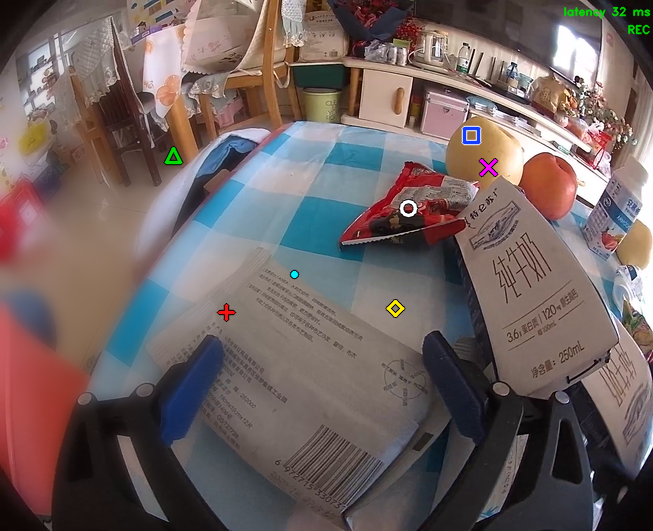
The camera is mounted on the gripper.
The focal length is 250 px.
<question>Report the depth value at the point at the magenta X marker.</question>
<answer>6.3 in.</answer>
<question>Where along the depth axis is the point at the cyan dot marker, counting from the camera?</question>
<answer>5.9 in.</answer>
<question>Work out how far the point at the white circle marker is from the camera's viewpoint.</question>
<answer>5.7 in.</answer>
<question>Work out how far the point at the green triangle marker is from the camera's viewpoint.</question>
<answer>48.3 in.</answer>
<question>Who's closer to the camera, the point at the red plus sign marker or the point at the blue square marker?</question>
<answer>The point at the red plus sign marker.</answer>
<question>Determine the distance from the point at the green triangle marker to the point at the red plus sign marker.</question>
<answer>61.3 in.</answer>
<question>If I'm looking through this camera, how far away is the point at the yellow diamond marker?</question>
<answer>5.3 in.</answer>
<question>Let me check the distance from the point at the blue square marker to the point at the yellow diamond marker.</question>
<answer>6.3 in.</answer>
